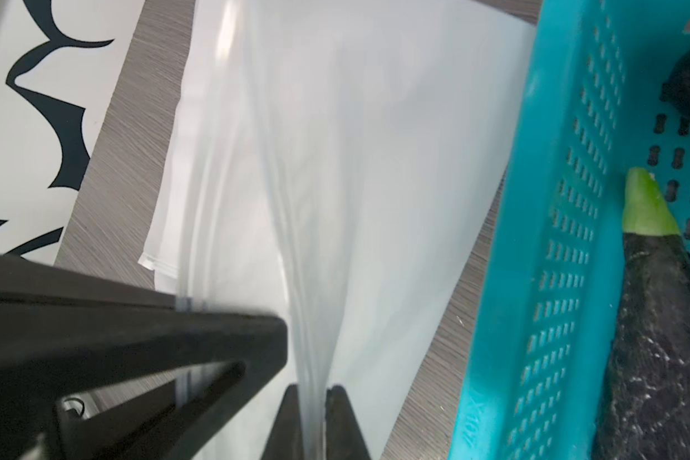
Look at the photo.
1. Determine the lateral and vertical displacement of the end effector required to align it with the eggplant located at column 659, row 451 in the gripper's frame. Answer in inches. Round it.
The gripper should go 5 in to the right and 2 in down.
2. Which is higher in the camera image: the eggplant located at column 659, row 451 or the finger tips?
In the camera image, the finger tips appear higher than the eggplant located at column 659, row 451.
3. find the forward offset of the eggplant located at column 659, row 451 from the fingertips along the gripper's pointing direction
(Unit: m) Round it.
Around 0.02 m forward.
